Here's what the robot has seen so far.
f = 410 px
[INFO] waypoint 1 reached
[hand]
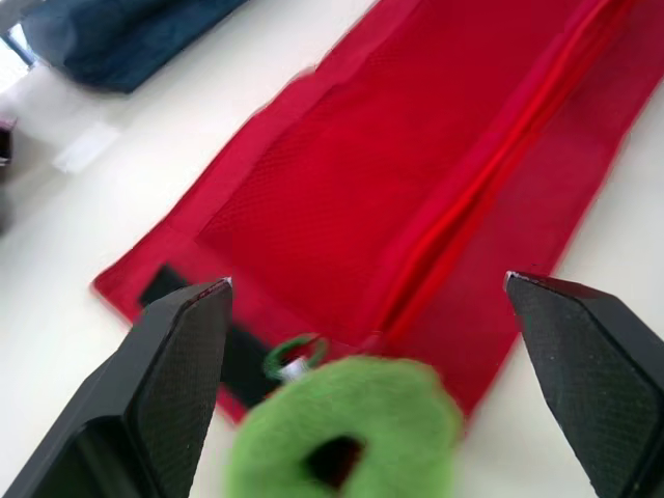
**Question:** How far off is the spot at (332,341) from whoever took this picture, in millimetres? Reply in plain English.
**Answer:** It's 158 mm away.

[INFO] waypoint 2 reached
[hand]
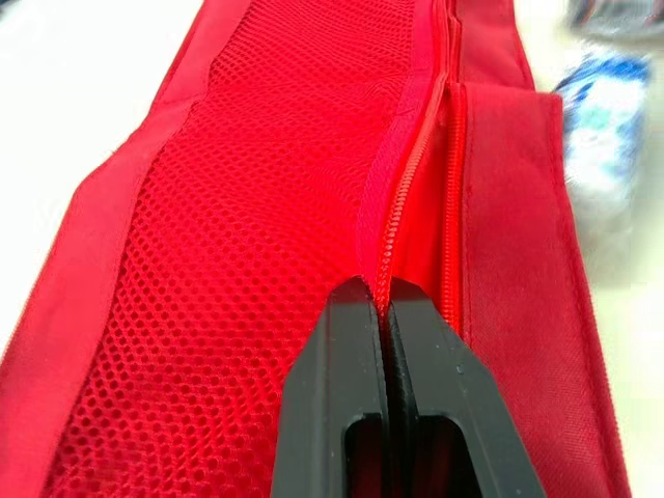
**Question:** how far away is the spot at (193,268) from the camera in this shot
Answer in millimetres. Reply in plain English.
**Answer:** It's 130 mm away.

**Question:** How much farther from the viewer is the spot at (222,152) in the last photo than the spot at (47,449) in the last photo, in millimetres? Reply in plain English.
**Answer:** Roughly 41 mm.

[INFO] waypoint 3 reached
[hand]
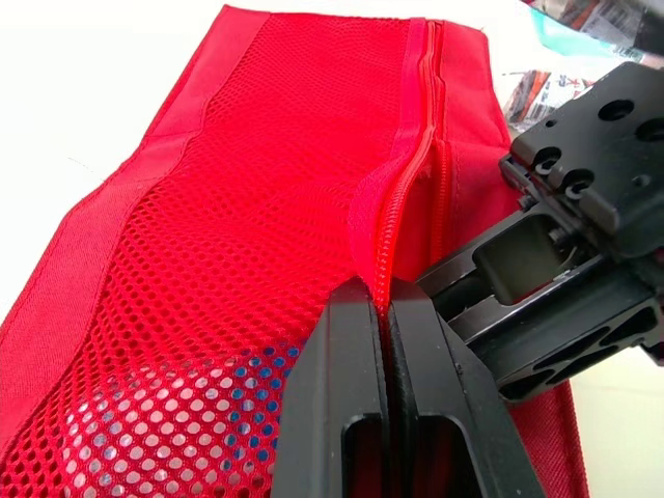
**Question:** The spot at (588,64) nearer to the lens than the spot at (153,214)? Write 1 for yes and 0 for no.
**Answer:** 0

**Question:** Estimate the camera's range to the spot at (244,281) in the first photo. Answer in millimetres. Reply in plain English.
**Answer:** Its depth is about 191 mm.

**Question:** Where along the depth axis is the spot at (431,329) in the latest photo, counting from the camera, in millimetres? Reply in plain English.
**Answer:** Roughly 69 mm from the viewpoint.

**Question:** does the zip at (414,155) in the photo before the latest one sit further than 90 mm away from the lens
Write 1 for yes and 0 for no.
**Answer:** 1

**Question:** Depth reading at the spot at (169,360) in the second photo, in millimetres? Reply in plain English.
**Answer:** Estimated at 116 mm.

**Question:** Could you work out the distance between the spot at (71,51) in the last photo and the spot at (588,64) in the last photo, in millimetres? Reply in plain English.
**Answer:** About 333 mm apart.

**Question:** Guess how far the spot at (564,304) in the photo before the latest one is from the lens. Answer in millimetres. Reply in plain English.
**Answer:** The depth is 122 mm.

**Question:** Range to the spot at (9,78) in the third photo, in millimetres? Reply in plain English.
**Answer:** It's 240 mm away.

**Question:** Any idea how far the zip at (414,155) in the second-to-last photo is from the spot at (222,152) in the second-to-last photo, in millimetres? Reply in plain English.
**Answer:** 75 mm

